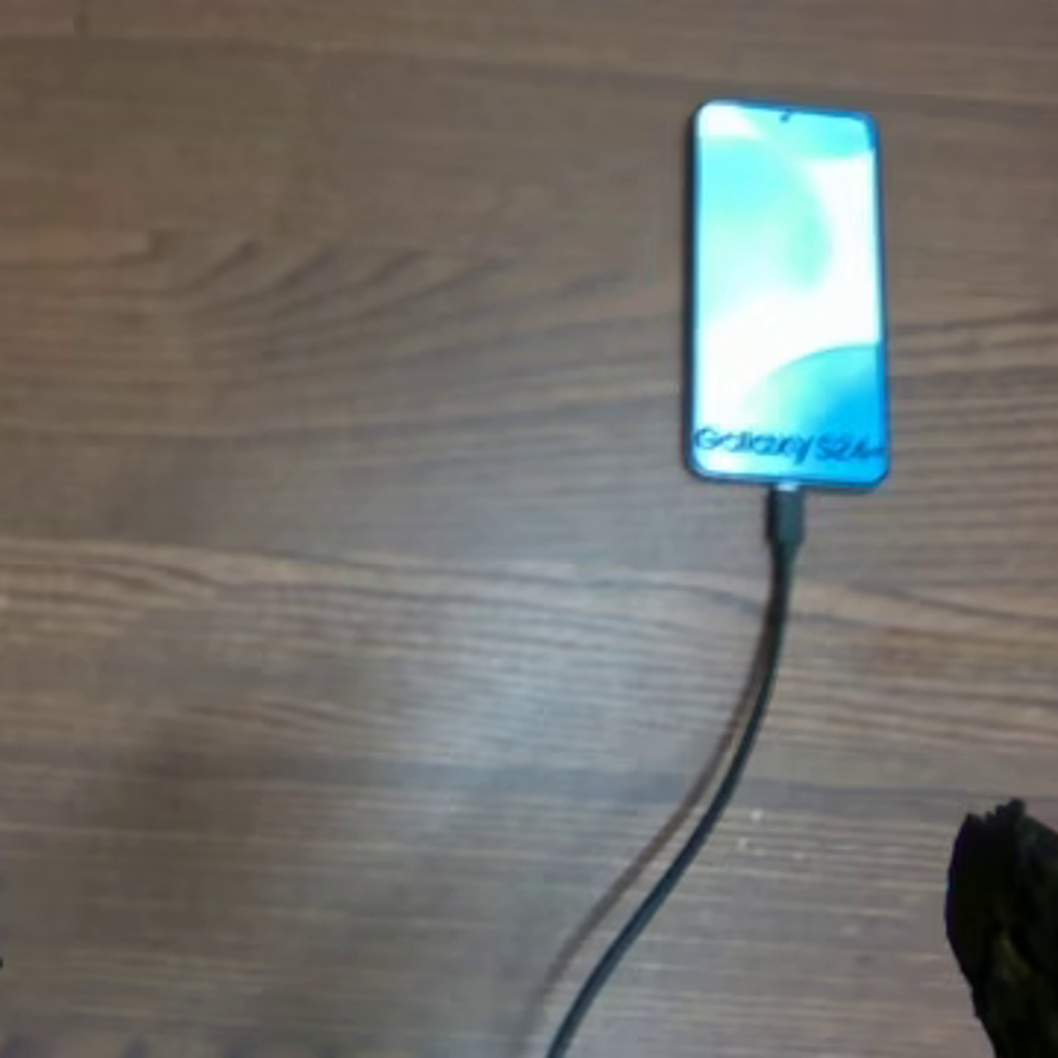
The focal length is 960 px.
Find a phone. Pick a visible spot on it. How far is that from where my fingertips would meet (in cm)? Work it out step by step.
Where the fingertips would meet: pixel (442, 869), depth ≈ 9.5 cm
Phone: pixel (792, 424), depth ≈ 35.6 cm
Ahead = object depth - fingertip depth = 35.6 - 9.5 = 26.1 cm
Right of the fingertips ≈ 12.8 cm
Down from the fingertips ≈ -7.4 cm
Distance = √(ahead² + right² + down²) = √(26.1² + 12.8² + (-7.4)²) = 30.0 cm
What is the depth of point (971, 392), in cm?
37.3
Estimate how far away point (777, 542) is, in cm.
35.0
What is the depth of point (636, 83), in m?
0.395
